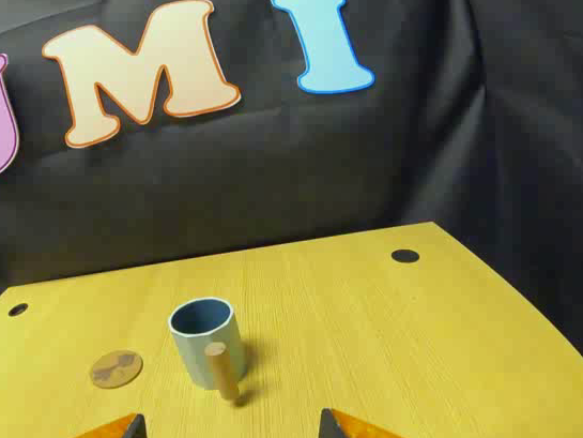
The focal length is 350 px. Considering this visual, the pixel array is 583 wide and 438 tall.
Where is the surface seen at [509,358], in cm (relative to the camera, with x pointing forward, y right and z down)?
(31.8, 27.2, 16.8)

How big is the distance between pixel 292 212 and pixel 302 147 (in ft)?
0.52

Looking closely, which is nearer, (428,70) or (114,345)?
(114,345)

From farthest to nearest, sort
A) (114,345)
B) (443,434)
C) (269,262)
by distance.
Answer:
1. (269,262)
2. (114,345)
3. (443,434)

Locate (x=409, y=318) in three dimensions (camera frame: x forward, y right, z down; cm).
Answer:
(42.6, 16.3, 14.3)

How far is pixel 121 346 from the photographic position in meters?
0.43

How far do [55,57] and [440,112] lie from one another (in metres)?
0.84

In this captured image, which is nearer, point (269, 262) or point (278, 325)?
point (278, 325)

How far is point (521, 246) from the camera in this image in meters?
0.77

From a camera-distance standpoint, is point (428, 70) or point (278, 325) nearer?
point (278, 325)

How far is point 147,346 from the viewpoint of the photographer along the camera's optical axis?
43.4 centimetres

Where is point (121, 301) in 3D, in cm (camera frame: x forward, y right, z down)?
(56.8, -31.7, 17.0)

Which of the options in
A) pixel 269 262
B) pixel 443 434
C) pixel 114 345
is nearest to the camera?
pixel 443 434

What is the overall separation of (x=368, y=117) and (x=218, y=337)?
588 millimetres

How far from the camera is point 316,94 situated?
2.214 ft

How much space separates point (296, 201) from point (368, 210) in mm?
165

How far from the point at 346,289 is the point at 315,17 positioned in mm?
631

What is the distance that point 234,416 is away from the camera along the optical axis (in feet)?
0.99

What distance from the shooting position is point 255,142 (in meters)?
0.68

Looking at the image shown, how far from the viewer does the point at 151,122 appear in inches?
24.90

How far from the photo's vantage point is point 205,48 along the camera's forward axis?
61.5 cm

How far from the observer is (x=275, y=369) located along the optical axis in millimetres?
368

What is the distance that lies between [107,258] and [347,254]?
527mm
